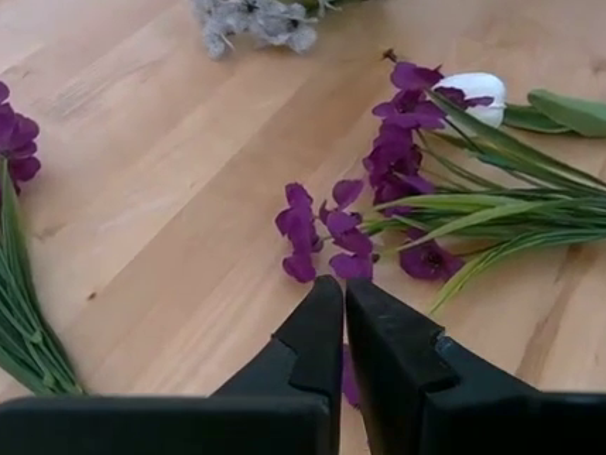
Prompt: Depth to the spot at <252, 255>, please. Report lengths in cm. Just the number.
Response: 24

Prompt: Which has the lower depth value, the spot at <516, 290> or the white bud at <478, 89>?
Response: spot at <516, 290>

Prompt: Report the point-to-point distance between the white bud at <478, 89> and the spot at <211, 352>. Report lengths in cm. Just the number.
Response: 21

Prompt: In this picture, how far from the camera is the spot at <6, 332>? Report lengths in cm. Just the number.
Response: 20

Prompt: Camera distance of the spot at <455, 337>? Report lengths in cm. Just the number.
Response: 22

